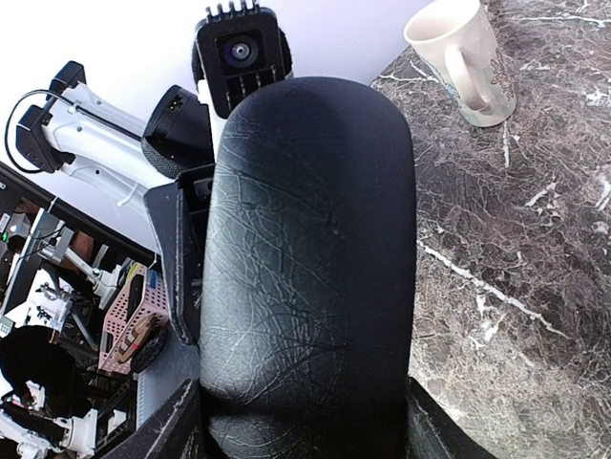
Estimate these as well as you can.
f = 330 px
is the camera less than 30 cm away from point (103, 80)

Nope.

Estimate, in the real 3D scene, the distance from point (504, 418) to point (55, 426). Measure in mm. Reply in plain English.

Between point (504, 418) and point (55, 426), the distance is 1017 mm.

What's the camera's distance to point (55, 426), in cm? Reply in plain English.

Along the camera's viewing axis, point (55, 426) is 62 cm out.

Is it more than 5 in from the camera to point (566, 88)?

Yep.

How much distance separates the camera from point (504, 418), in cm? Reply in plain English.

Point (504, 418) lies at roughly 19 cm from the camera.

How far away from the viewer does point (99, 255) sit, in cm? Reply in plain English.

From where the picture was taken, point (99, 255) is about 133 cm away.

